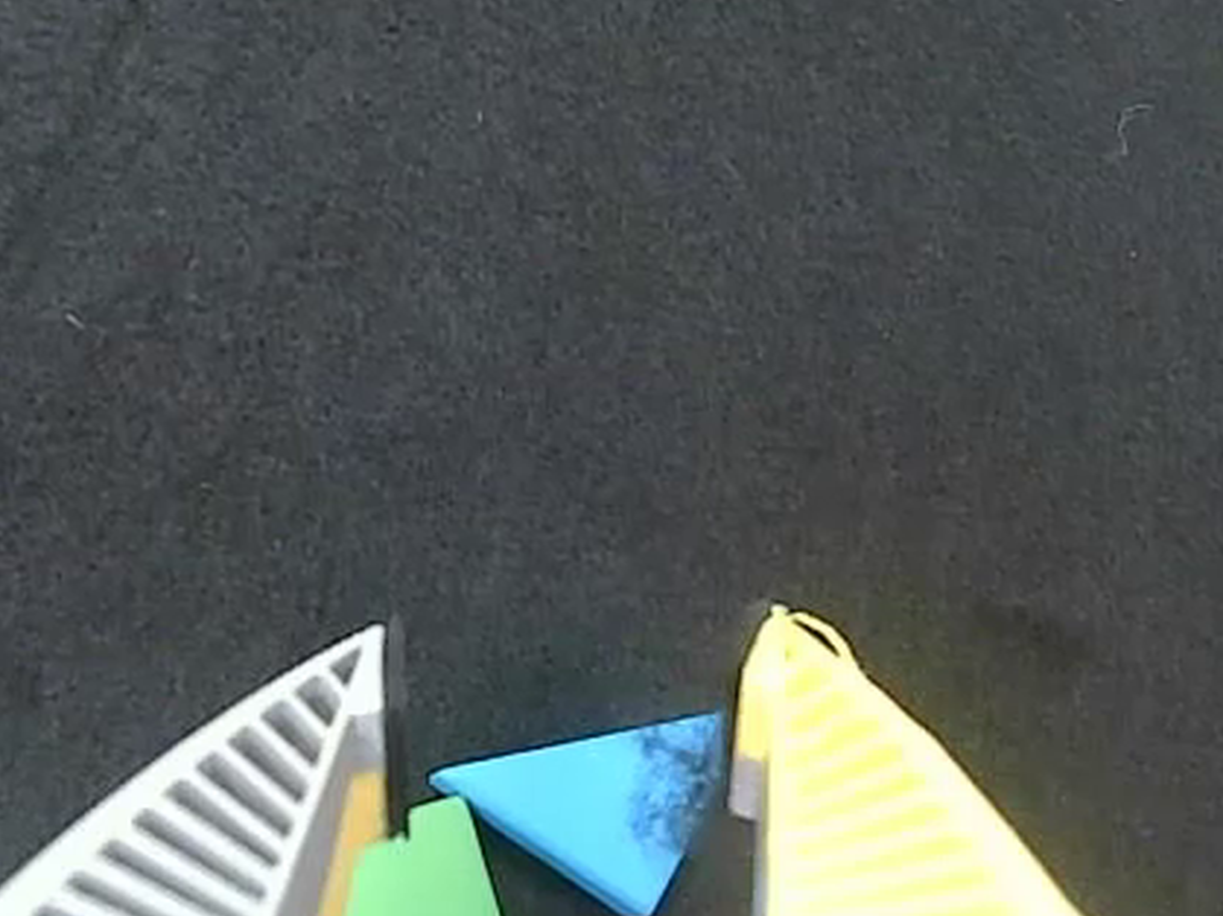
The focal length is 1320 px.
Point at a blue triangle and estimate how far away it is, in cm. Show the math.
Position in the image: (593, 809)
Edge pixels: (575, 739), (611, 910)
Size in pixels = √((611 − 575)² + (910 − 739)²) = 175 px
Real size ≈ 2.3 cm
Depth = focal length × real size / size in pixels = 1320 × 2.3 / 175 = 17.3 cm
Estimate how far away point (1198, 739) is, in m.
0.210
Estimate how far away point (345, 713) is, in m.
0.119
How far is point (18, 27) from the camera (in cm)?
20.9
